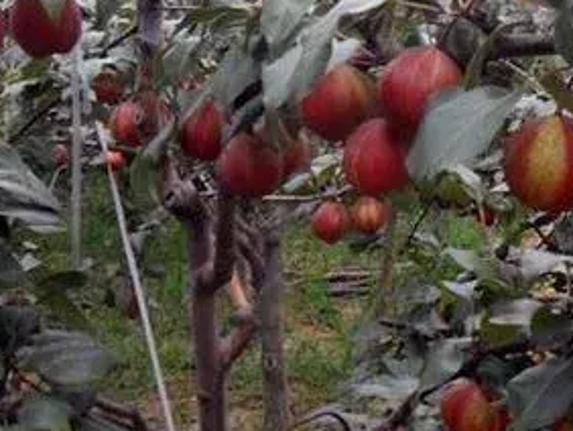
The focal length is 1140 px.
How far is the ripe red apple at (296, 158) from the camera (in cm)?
92.9
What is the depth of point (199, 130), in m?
0.885
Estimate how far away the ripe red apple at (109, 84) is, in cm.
157.8
